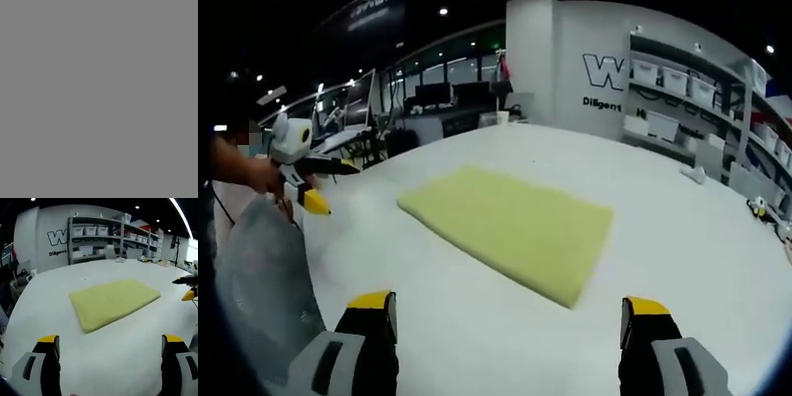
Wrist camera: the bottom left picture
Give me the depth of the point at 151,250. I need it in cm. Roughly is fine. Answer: 342 cm.
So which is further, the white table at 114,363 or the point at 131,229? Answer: The point at 131,229.
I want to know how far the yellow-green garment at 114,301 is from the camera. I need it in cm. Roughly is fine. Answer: 32 cm.
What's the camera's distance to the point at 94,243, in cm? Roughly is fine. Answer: 247 cm.
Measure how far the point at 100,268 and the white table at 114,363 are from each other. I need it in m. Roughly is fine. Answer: 0.73 m.
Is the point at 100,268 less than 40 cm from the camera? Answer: No.
